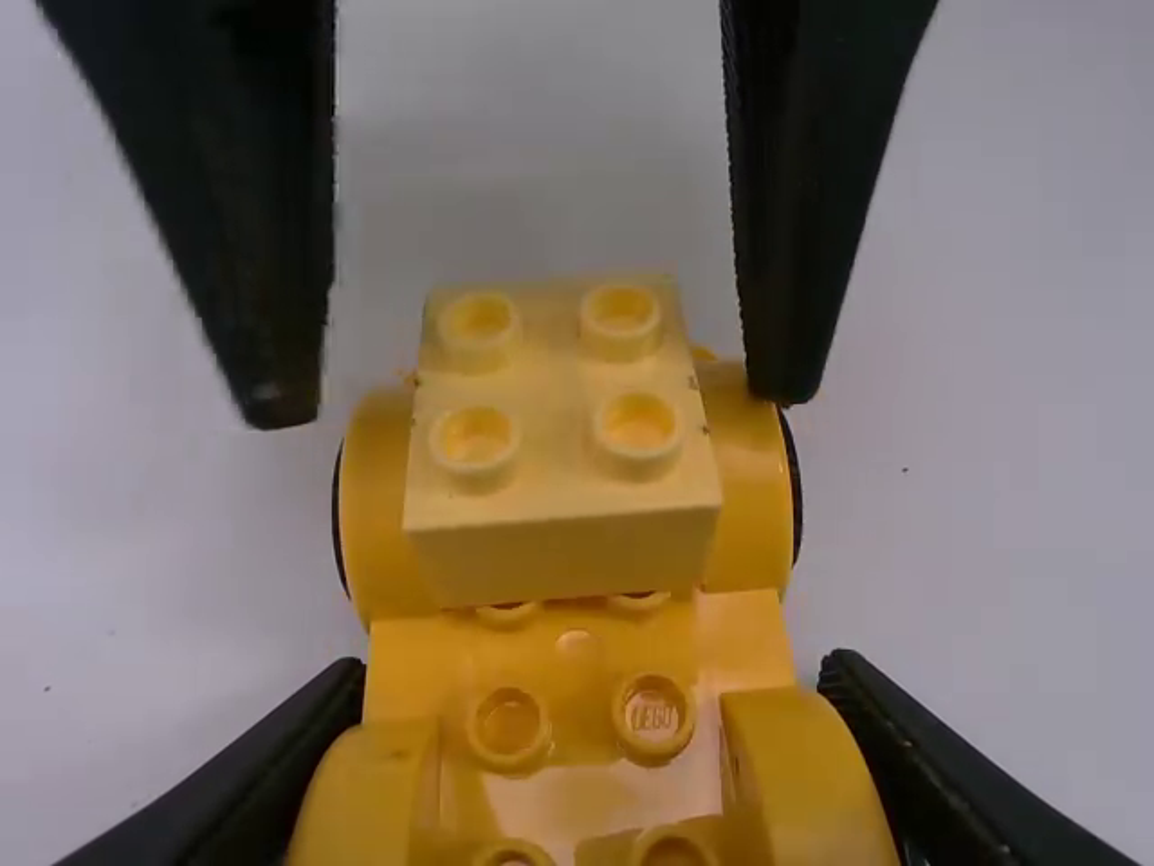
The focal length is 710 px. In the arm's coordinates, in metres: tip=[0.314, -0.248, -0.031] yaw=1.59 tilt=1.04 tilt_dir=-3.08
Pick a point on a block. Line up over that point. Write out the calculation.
Block: pixel (563, 479)
Going straight down, the gripper lands at: (596, 695)
Error right in the image ≈ 0.000 m
Error up in the image ≈ 0.013 m
Image right, in the arm's axes = (cos(yaw), sin(yaw)) = (cos(1.59), sin(1.59)) = (-0.019, 1.000)
Image up, in the arm's axes = (-sin(yaw), cos(yaw)) = (-1.000, -0.019)
Move = error right × image right + error up × image up = 0.000 × (-0.019, 1.000) + 0.013 × (-1.000, -0.019) = (-0.013, 0.000) m
Goal = tip + move = (0.314, -0.248) + (-0.013, 0.000) = (0.301, -0.248) m
Length of the move = √((-0.013)² + 0.000²) = 0.013 m
Lined up to begin with (within 0.02 m)? 0.013 < 0.02, so yes
